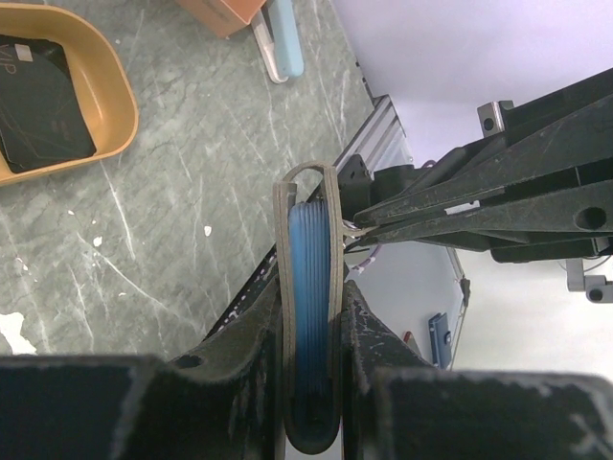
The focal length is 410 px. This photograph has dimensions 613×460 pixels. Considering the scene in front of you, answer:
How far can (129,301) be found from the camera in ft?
1.155

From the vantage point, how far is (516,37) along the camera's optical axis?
613 millimetres

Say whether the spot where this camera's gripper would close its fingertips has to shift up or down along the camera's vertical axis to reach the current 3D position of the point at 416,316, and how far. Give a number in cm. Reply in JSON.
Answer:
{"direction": "down", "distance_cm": 14.6}

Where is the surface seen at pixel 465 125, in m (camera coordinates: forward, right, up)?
(0.740, 0.292, 0.193)

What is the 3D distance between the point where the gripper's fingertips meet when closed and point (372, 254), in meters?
0.520

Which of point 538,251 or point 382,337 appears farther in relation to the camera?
point 538,251

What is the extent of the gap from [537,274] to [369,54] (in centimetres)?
64.5

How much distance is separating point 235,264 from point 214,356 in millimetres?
371

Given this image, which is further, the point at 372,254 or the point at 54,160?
the point at 372,254

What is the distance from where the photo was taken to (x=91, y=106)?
33.5 centimetres

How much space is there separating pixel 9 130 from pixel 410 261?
25.26 inches

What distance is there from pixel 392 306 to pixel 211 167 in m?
0.416

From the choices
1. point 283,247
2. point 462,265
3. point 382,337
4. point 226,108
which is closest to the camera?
point 382,337

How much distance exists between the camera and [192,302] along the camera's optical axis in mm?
399

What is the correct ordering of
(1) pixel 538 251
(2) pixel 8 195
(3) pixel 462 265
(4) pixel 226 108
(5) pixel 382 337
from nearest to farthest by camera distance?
1. (5) pixel 382 337
2. (1) pixel 538 251
3. (2) pixel 8 195
4. (4) pixel 226 108
5. (3) pixel 462 265

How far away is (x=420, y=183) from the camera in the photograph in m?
0.182

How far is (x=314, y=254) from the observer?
0.109 m

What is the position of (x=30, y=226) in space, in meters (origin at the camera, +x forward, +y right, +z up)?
(0.301, -0.192, 0.002)

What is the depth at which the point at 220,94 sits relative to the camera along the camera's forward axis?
1.475ft

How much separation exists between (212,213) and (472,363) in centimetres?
104.2

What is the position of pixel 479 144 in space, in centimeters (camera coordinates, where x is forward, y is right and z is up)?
(19.1, 8.3, 4.1)

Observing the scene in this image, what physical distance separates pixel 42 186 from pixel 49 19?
0.376 ft

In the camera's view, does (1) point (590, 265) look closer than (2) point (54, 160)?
No

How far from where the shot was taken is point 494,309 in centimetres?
105.1

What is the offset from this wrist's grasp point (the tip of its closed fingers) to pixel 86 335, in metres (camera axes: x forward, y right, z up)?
(0.174, -0.171, -0.062)

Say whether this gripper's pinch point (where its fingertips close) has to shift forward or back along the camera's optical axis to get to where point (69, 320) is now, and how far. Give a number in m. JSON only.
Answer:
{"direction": "forward", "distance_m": 0.166}

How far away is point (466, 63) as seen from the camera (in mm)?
670
